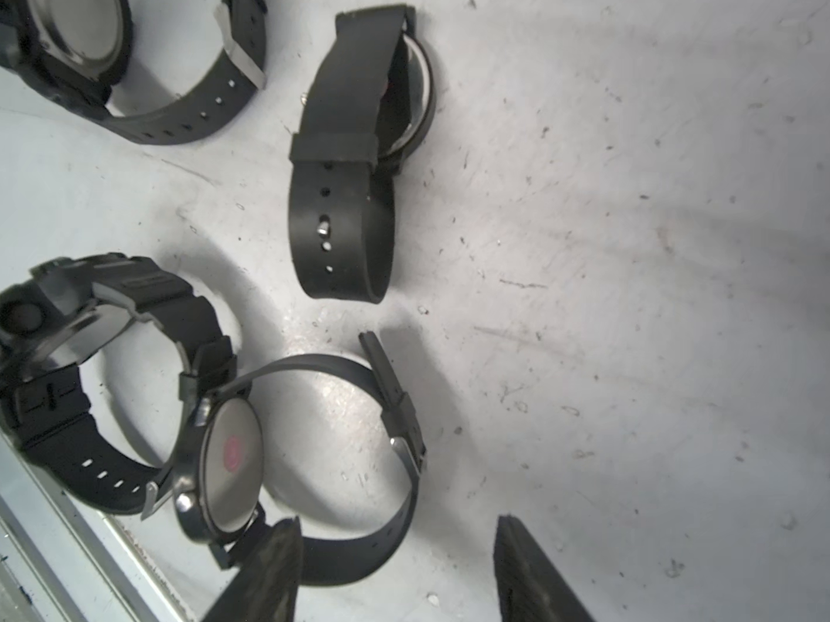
How long is it, the watch seen at (371, 98) (inches)? Tell me briefly. Along its longest axis, the watch seen at (371, 98) measures 3 inches.
how far away is the watch seen at (371, 98) from the camera in this shot
In inches, please. Tell me briefly. Looking through the camera, the watch seen at (371, 98) is about 4 inches away.
